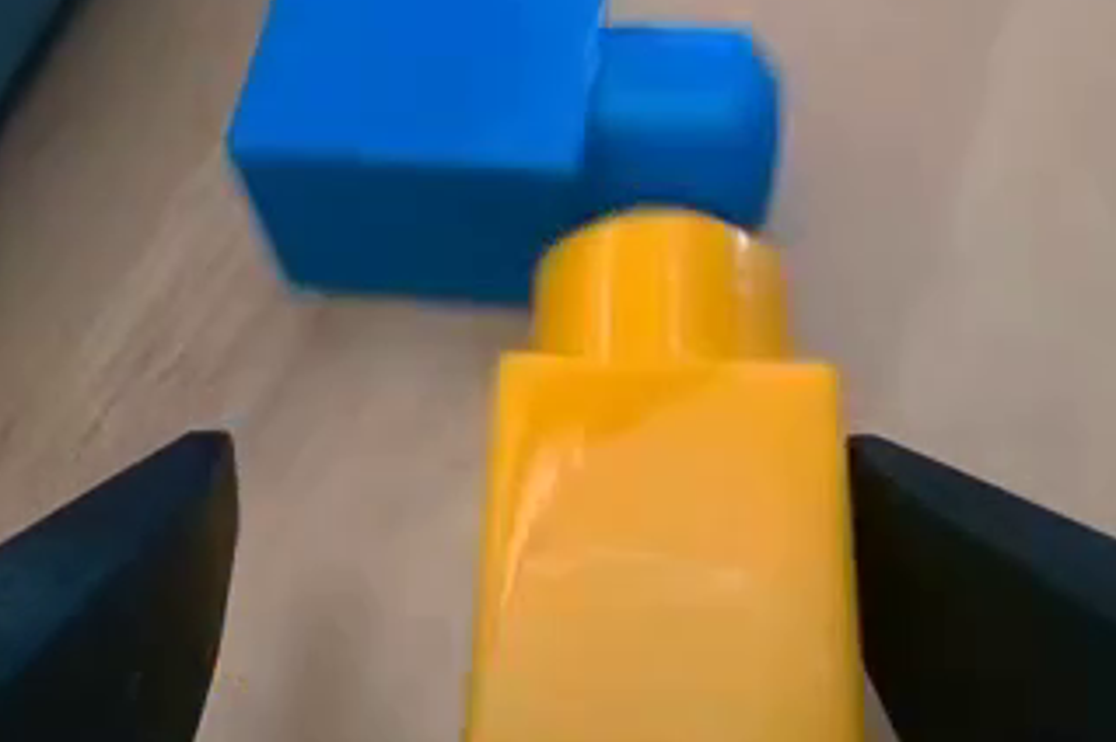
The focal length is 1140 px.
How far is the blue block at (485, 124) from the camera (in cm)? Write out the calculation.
Real size ≈ 6.0 cm
Opposite edges: (232, 119), (778, 131)
Size in the image = √((778 - 232)² + (131 - 119)²) = 546 px
Depth = focal length · real size / size in the image = 1140 · 6.0 / 546 = 12.5 cm
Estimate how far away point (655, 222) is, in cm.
10.7
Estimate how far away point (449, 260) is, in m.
0.135
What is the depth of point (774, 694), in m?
0.089
